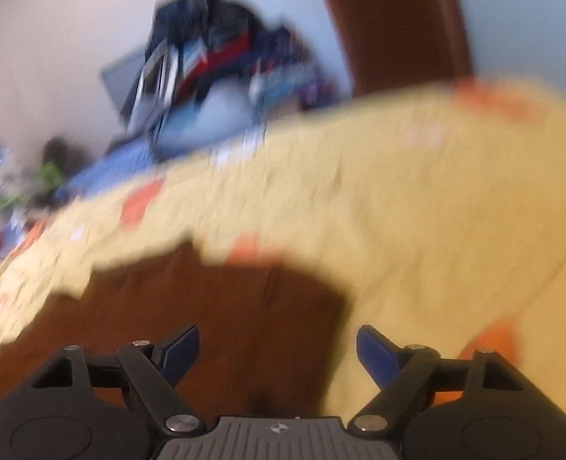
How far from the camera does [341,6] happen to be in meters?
1.657

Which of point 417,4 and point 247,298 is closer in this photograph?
point 247,298

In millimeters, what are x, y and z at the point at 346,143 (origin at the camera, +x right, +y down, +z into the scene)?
(80, -109, 390)

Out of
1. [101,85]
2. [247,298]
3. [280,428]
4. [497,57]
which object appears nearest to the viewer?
[280,428]

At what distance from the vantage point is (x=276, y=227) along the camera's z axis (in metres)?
0.303

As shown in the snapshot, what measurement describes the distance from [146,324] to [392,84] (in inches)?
84.59

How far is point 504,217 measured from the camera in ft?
0.681

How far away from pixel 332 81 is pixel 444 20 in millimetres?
927

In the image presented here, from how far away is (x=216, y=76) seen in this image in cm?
163.8

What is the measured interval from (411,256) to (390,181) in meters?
0.104

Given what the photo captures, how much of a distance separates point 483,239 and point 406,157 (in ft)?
0.479

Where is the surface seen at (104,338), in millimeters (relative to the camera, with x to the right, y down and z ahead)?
(-167, 99, 254)

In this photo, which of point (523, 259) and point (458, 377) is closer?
point (458, 377)

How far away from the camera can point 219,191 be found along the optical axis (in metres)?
0.413

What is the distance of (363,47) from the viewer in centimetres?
180.1

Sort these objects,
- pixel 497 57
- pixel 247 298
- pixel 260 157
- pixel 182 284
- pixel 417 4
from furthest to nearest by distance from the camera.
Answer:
pixel 417 4
pixel 497 57
pixel 260 157
pixel 182 284
pixel 247 298

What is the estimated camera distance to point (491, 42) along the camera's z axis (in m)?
0.750

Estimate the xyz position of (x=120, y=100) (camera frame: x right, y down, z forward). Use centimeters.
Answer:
(-124.1, -102.3, 210.6)

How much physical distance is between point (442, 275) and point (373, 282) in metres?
0.048

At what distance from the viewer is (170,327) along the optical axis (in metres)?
0.241

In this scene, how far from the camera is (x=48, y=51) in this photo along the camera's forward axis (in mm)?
1774

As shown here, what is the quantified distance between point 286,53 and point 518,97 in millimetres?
1588

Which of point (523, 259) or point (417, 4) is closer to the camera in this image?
point (523, 259)
